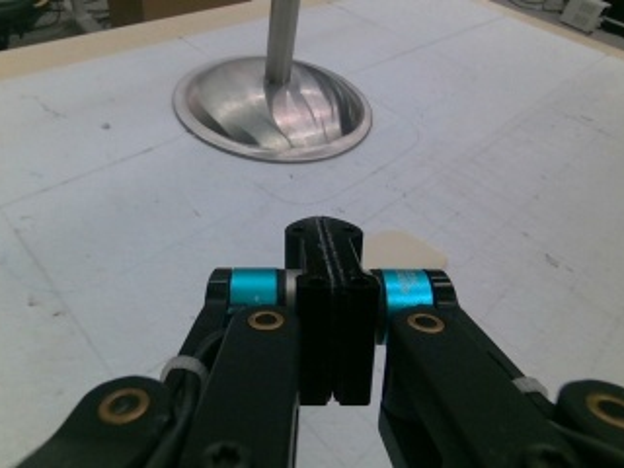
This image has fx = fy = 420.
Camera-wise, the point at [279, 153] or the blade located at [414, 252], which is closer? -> The blade located at [414, 252], it seems.
